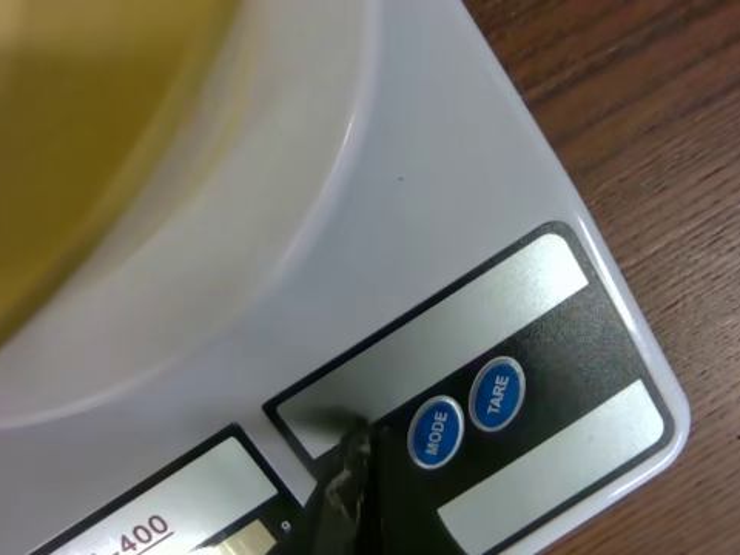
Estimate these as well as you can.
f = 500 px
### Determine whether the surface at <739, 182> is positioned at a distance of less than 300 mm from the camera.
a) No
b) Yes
b

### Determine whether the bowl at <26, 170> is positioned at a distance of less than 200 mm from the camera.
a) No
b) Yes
b

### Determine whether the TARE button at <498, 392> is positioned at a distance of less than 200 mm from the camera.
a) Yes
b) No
a

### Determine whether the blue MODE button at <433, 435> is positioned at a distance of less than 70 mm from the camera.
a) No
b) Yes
a

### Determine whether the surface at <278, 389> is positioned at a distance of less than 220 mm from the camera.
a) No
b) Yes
b

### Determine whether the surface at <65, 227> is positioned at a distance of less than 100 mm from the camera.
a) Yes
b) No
a

